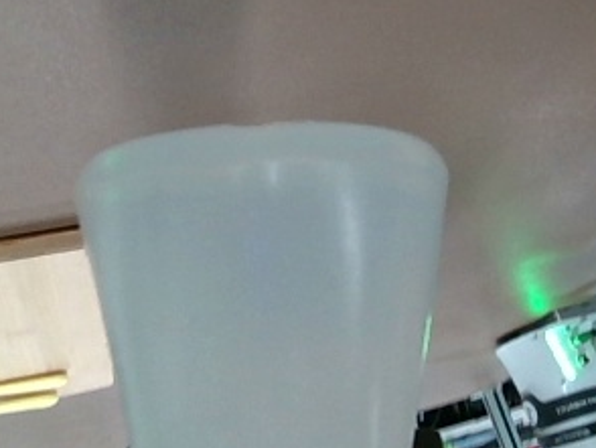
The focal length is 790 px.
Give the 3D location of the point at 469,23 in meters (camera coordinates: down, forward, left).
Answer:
(-0.102, 0.389, -0.087)

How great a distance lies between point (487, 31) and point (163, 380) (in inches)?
12.71

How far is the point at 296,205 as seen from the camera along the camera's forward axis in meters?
0.116

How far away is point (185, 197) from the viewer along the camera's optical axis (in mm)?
120

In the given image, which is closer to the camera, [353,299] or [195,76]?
[353,299]

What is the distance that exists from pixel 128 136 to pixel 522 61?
0.223m

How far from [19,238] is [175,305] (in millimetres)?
373

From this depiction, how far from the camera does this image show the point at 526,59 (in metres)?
0.439

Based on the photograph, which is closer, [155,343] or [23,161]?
[155,343]

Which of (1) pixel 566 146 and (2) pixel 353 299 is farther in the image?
(1) pixel 566 146

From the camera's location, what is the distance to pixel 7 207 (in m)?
0.434

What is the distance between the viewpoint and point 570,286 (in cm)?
106.2

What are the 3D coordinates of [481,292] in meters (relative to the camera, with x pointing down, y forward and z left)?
(0.082, 0.936, -0.220)

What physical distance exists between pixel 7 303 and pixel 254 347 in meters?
0.435

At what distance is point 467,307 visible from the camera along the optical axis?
38.69 inches

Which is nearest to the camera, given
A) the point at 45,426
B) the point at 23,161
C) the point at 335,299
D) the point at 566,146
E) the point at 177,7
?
the point at 335,299

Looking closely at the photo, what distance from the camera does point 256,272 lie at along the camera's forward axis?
0.388 ft

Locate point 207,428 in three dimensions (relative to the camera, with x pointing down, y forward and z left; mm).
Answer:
(32, 124, 14)

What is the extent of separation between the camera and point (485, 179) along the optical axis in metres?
0.596

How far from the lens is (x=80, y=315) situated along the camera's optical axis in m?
0.572

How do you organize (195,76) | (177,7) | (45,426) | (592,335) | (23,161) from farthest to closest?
(592,335) → (45,426) → (23,161) → (195,76) → (177,7)
